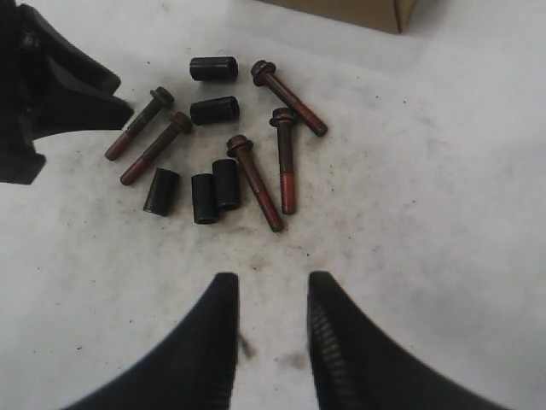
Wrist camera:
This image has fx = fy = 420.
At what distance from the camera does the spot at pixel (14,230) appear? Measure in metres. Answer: Approx. 0.369 m.
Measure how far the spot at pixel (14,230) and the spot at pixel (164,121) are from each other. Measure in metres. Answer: Approx. 0.166 m.
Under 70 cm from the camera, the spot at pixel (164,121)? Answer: Yep.
